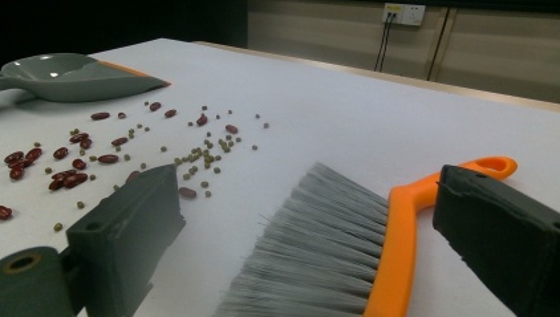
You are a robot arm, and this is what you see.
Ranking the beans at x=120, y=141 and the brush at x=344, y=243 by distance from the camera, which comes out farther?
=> the beans
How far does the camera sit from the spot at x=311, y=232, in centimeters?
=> It's roughly 17.7 centimeters from the lens.
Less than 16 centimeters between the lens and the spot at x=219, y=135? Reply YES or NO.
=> NO
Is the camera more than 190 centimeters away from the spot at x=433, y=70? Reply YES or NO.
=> NO
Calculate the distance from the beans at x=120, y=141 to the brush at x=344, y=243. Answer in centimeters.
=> 22.0 centimeters or so.
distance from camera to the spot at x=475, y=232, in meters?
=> 0.074 meters, roughly.
